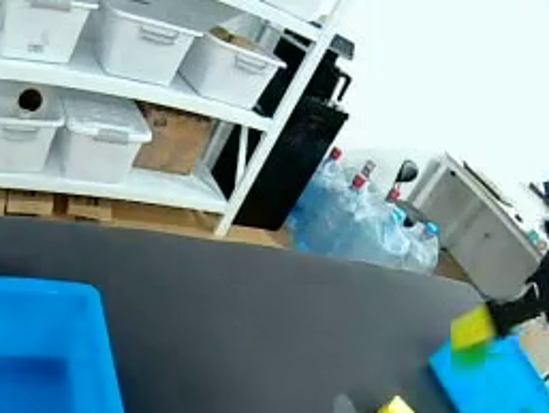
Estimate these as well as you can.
Of the two, pixel (x=370, y=20) and pixel (x=238, y=189), the one nearest the camera is pixel (x=238, y=189).
From the camera's viewpoint, the farther of pixel (x=20, y=101) and pixel (x=391, y=148) is pixel (x=391, y=148).
Of pixel (x=223, y=347) and pixel (x=389, y=135), the one sitting further away is pixel (x=389, y=135).
